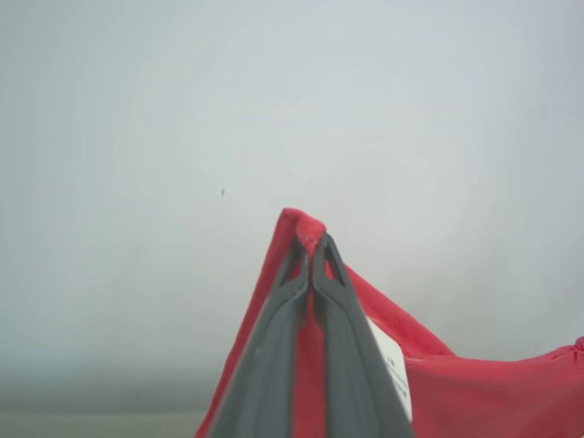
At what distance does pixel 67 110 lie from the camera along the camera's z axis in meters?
0.291

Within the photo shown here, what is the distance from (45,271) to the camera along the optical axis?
1.228ft

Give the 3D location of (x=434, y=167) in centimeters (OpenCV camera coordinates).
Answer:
(20.7, -7.5, 41.8)

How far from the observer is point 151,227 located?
368mm

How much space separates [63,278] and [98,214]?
0.364 feet

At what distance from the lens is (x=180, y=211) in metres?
0.366

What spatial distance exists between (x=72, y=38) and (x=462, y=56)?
46.5cm

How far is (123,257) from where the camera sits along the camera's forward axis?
0.382 m

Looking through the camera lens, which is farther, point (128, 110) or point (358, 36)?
point (358, 36)

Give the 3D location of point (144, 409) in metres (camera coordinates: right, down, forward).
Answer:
(-0.154, 0.199, 0.313)

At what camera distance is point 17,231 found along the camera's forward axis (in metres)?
0.341

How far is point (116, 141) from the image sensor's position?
31.4 centimetres

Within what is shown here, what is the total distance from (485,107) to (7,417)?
68.0 centimetres

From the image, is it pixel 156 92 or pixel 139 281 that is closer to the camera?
pixel 156 92

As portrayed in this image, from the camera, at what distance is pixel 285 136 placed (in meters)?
0.346

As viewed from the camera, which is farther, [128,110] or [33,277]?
[33,277]

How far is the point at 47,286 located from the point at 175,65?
0.326 metres

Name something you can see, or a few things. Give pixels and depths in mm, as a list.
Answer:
- plain pale wall [162, 121]: 313 mm
